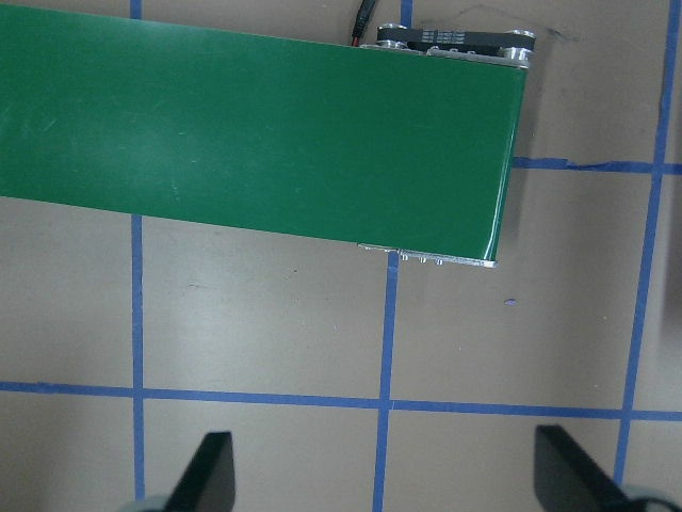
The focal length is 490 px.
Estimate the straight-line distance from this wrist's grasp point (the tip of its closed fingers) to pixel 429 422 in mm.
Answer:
359

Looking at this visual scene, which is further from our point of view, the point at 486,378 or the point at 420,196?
the point at 486,378

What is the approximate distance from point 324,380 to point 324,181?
0.207m

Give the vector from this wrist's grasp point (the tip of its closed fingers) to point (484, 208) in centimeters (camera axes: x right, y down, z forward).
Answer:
(9.8, -9.5, 23.3)

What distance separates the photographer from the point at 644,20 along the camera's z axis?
44.1 centimetres

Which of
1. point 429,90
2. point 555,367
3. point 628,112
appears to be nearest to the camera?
point 429,90

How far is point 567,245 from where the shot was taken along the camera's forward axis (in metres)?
0.469

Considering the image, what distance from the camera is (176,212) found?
0.396m

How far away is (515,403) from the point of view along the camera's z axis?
0.490m

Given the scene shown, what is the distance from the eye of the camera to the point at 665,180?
1.508 ft

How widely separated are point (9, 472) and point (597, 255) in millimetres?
632

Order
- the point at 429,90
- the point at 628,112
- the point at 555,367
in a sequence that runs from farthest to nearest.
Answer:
the point at 555,367
the point at 628,112
the point at 429,90

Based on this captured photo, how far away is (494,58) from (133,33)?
0.921 ft

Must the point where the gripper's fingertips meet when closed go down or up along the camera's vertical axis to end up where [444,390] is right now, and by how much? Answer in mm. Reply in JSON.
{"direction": "down", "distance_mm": 77}

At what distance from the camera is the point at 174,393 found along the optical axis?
49.2cm

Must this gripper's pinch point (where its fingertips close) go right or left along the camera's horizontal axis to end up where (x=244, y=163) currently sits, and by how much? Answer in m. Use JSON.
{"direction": "left", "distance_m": 0.093}

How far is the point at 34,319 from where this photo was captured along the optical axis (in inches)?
19.04

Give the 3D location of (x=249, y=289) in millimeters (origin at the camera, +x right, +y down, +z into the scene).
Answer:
(-95, 36, 477)

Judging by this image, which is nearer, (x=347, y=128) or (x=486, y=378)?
(x=347, y=128)

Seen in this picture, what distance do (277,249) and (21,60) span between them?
0.255 meters

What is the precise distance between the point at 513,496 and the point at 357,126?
40.2 cm

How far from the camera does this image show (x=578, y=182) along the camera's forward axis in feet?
1.512

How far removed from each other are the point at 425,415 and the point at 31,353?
39.8 centimetres

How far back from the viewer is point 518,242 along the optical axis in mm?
469

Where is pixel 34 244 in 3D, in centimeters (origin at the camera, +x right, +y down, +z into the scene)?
(-30.2, -0.8, 47.4)

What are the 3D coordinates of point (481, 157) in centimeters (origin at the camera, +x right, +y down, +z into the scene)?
(10.5, -7.5, 38.9)

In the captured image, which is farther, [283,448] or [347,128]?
[283,448]
